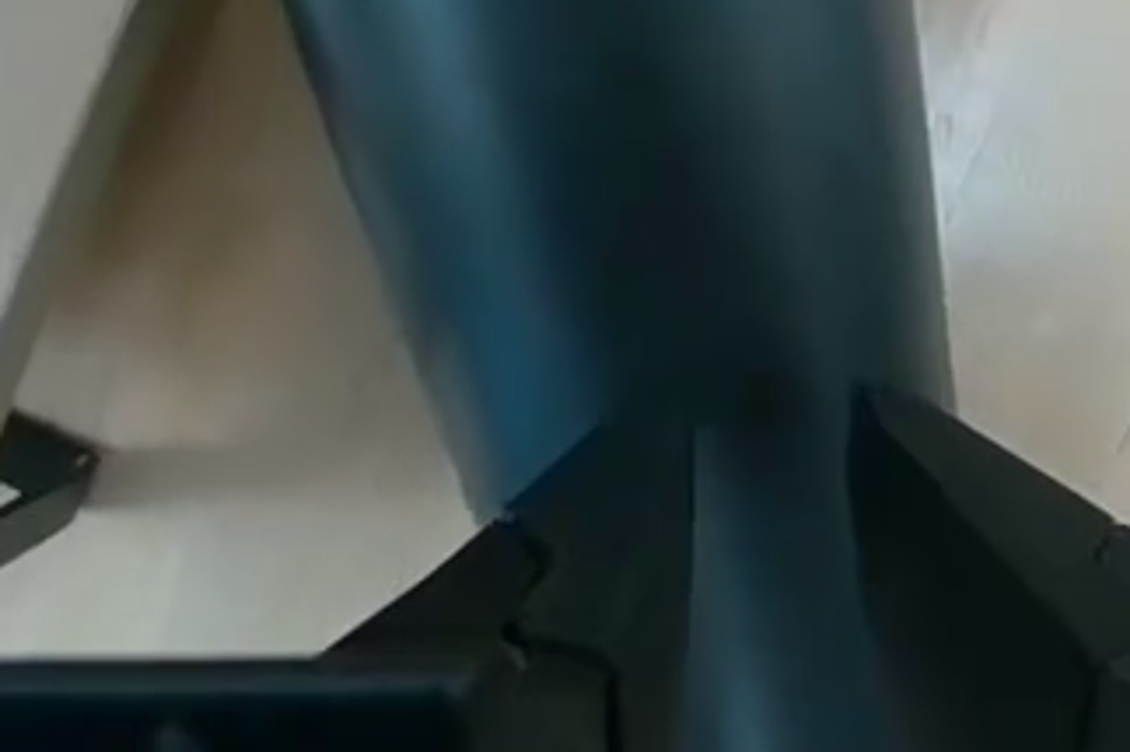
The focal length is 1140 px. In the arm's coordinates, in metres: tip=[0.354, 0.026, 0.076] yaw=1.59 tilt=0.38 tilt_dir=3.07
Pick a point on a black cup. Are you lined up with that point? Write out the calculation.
Black cup: pixel (596, 43)
Spot straight below the gripper: (775, 425)
Error right in the image ~ -0.017 m
Error up in the image ~ 0.035 m
Image right, in the arm's axes = (cos(yaw), sin(yaw)) = (cos(1.59), sin(1.59)) = (-0.019, 1.000)
Image up, in the arm's axes = (-sin(yaw), cos(yaw)) = (-1.000, -0.019)
Move = error right * image right + error up * image up = -0.017 * (-0.019, 1.000) + 0.035 * (-1.000, -0.019) = (-0.035, -0.018) m
New position = tip + move = (0.354, 0.026) + (-0.035, -0.018) = (0.319, 0.008) m
Distance to move = sqrt((-0.035)**2 + (-0.018)**2) = 0.039 m
Lined up (within 0.02 m)? 0.039 >= 0.02, so no
